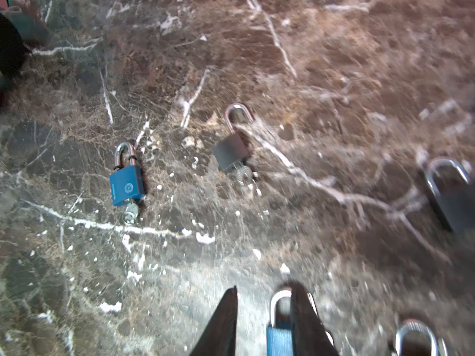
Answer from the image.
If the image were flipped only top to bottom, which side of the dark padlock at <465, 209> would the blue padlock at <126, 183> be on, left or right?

left

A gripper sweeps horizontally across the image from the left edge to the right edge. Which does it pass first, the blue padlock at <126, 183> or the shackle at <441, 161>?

the blue padlock

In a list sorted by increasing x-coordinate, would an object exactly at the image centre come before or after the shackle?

before

